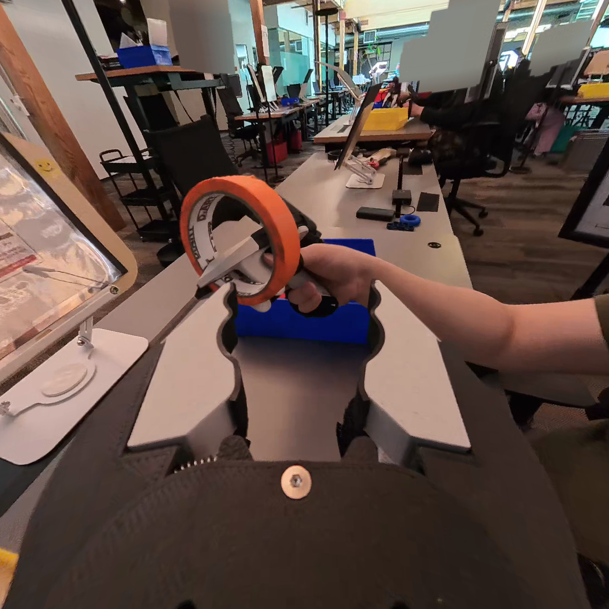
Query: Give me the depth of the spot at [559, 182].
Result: 2.861 m
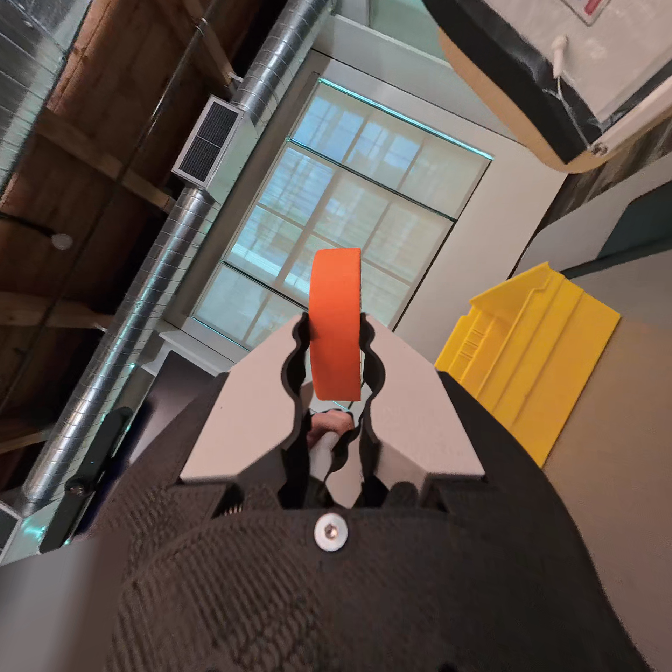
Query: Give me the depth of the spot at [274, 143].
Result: 3.060 m
